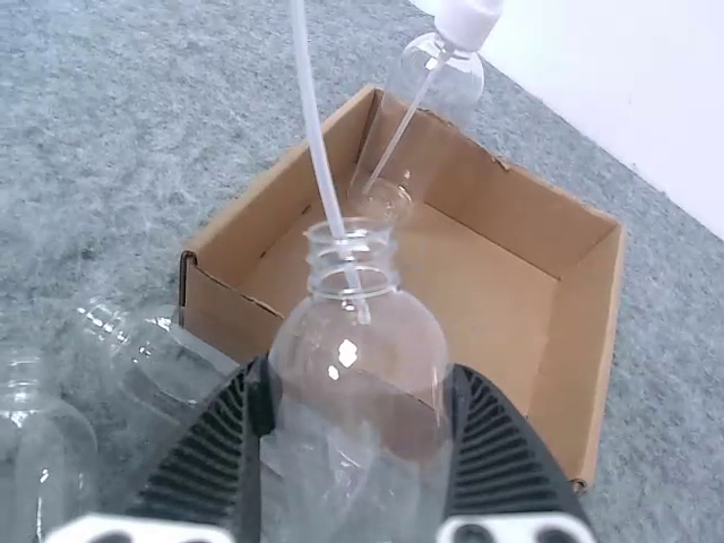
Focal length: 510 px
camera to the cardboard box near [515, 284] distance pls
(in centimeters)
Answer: About 32.1 centimeters.
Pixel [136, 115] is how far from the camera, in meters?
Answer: About 0.288 meters.
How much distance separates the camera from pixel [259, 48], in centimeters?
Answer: About 36.0 centimeters.
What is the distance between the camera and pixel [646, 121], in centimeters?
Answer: About 42.4 centimeters.
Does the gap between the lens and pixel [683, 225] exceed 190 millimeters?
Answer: Yes.
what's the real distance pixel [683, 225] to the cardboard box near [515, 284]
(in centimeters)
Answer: About 19.1 centimeters.
